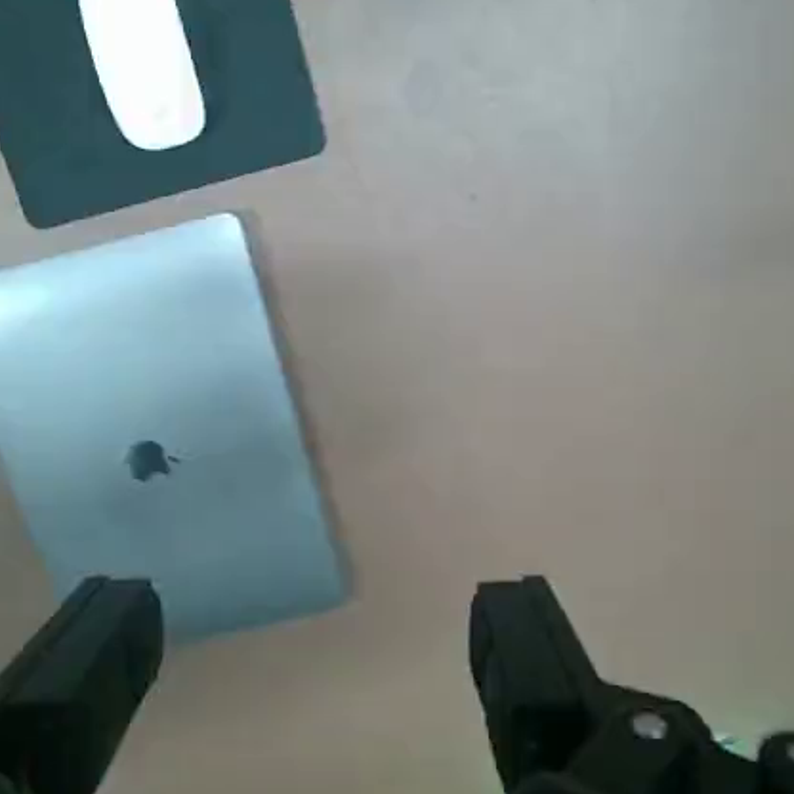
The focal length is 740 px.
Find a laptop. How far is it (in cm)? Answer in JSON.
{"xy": [123, 367], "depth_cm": 51.9}
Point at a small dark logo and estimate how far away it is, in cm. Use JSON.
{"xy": [149, 460], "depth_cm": 53.5}
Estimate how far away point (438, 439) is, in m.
0.535
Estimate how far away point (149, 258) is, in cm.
50.0
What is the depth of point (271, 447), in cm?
53.4
